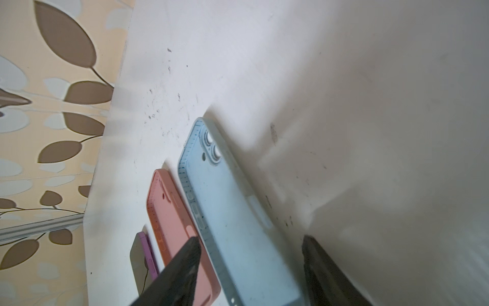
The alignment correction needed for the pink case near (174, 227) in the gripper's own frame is 9.0 centimeters to the left and 8.1 centimeters down.
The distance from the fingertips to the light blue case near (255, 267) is 4.0 centimeters.
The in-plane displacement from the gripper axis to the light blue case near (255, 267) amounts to 0.4 centimeters to the right and 3.7 centimeters down.
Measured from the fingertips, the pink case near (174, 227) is 14.5 centimeters away.
